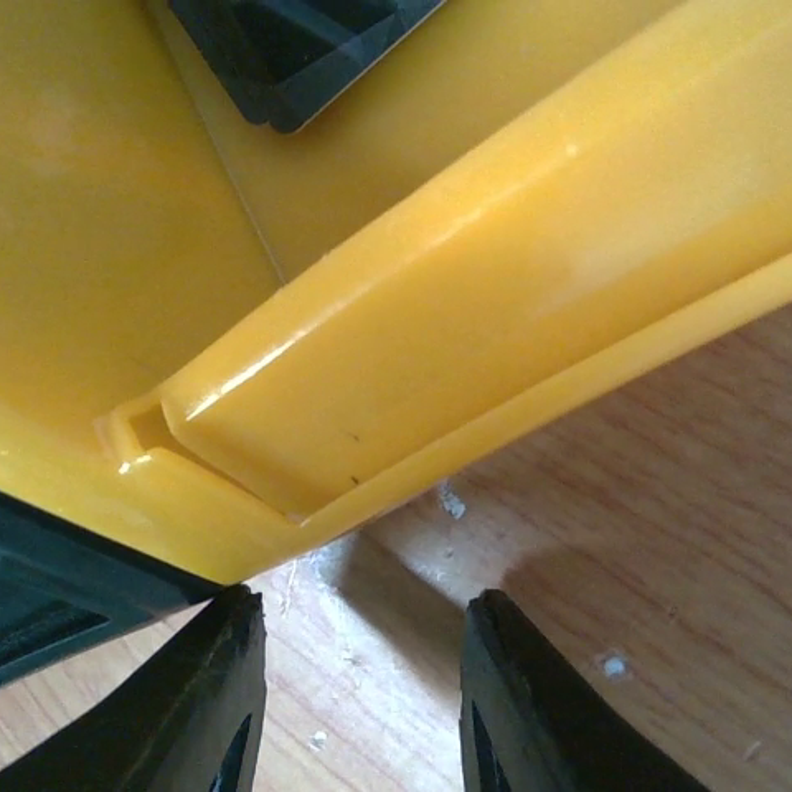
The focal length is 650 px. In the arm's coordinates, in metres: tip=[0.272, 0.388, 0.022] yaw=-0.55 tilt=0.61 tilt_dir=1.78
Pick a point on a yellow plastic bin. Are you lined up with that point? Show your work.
Yellow plastic bin: pixel (43, 193)
Spot straight below the gripper: (394, 593)
Offset right in the picture ≈ -0.016 m
Offset up in the picture ≈ 0.055 m
Picture right, in the arm's axes = (cos(yaw), sin(yaw)) = (cos(-0.55), sin(-0.55)) = (0.853, -0.523)
Picture up, in the arm's axes = (-sin(yaw), cos(yaw)) = (0.523, 0.853)
Move = offset right * picture right + offset up * picture up = -0.016 * (0.853, -0.523) + 0.055 * (0.523, 0.853) = (0.015, 0.055) m
New position = tip + move = (0.272, 0.388) + (0.015, 0.055) = (0.287, 0.443) m
Length of the move = sqrt(0.015^2 + 0.055^2) = 0.057 m
Lined up (within 0.02 m)? 0.057 >= 0.02, so no
